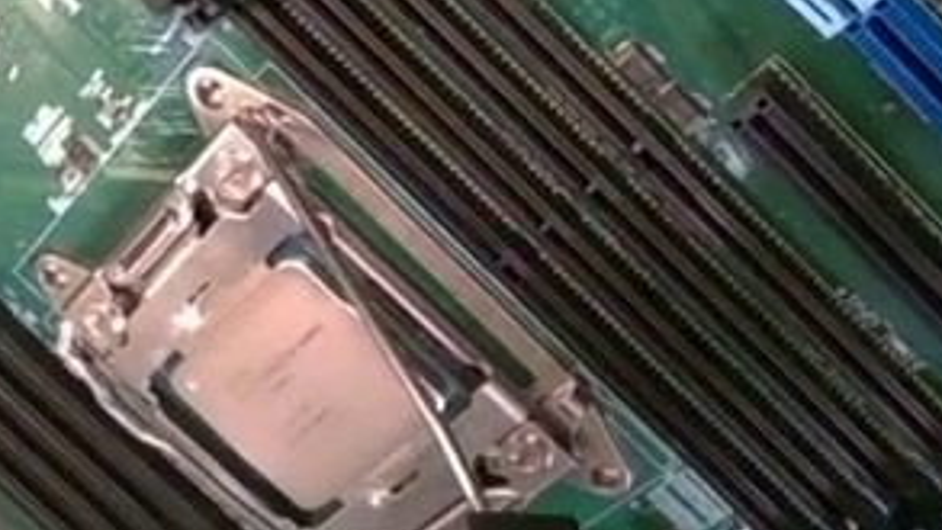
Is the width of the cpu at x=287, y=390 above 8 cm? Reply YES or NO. NO
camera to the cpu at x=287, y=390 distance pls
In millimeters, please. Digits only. 229
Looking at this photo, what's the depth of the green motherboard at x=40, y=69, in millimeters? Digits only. 227
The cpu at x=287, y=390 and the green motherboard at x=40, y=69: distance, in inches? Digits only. 2.9
